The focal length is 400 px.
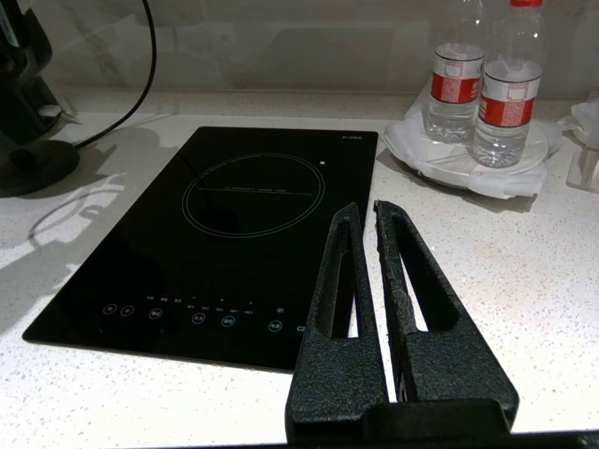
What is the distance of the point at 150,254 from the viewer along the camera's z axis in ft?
1.513

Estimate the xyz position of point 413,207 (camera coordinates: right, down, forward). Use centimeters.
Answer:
(14.1, -2.1, 48.1)

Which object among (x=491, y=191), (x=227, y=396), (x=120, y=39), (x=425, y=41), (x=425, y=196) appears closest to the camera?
(x=227, y=396)

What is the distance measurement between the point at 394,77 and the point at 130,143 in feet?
1.441

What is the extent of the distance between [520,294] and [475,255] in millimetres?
61

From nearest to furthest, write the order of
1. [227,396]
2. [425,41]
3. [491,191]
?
[227,396] → [491,191] → [425,41]

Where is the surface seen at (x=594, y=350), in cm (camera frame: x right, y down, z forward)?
(25.3, 10.8, 31.7)

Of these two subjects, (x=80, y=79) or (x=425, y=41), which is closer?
(x=425, y=41)

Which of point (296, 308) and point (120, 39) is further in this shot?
point (120, 39)

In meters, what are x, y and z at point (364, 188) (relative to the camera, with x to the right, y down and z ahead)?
(0.084, -0.047, 0.515)

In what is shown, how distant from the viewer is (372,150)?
0.582 meters

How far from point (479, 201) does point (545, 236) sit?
0.288 feet

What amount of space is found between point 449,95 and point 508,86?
3.54 inches

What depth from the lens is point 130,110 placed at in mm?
706

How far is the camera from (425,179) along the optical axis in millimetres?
522

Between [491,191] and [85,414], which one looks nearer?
[85,414]

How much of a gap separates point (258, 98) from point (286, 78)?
0.061 meters

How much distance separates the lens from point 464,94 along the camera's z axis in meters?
0.490

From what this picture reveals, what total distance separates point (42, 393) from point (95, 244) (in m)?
0.184

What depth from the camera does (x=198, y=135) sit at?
667mm

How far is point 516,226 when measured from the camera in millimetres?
438

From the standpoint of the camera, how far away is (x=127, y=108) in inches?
29.87

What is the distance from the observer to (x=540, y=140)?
492mm
